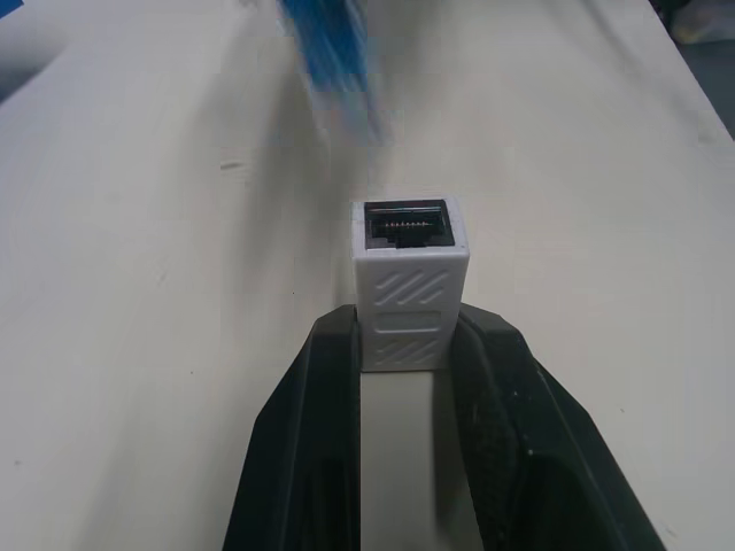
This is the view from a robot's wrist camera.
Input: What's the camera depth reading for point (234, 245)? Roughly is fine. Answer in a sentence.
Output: Seen from the camera, point (234, 245) lies at a depth of 13 cm.
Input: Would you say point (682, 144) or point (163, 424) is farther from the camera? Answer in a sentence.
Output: When point (682, 144) and point (163, 424) are compared by camera distance, the farther is point (682, 144).
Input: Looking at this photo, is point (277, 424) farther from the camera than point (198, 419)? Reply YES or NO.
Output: NO
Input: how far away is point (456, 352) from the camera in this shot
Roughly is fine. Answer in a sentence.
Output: In camera coordinates, point (456, 352) has a depth of 9 cm.
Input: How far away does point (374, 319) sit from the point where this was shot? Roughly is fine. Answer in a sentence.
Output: The distance between the lens and point (374, 319) is 9 cm.
